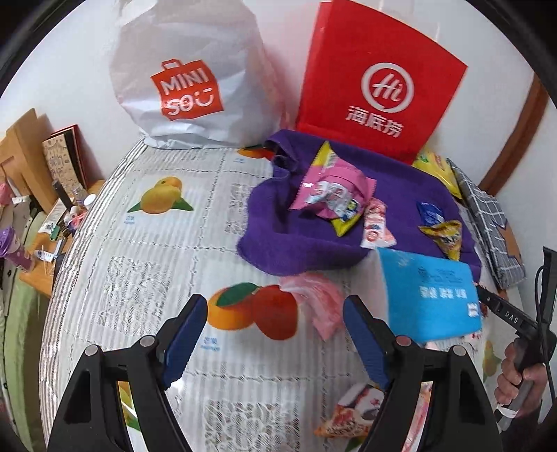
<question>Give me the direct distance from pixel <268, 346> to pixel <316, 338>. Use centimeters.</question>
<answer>4.3</answer>
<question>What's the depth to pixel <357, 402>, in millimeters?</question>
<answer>120</answer>
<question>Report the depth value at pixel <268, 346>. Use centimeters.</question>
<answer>16.6</answer>
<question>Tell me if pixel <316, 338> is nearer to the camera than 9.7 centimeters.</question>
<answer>no</answer>
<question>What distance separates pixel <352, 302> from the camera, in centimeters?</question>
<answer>9.9</answer>
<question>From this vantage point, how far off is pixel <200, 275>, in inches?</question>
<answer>7.6</answer>
